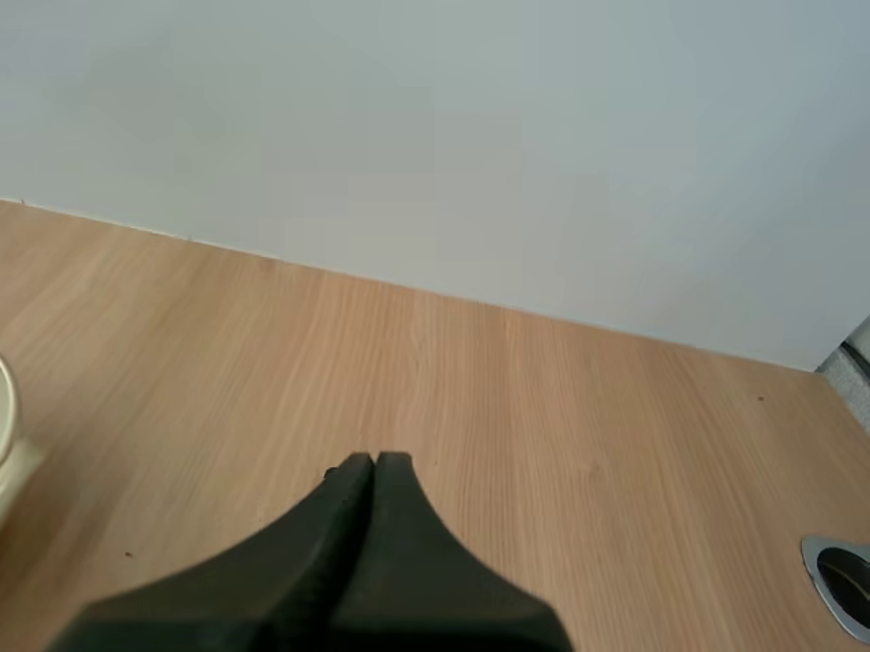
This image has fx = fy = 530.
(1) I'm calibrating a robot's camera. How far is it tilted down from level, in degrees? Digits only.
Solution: 40
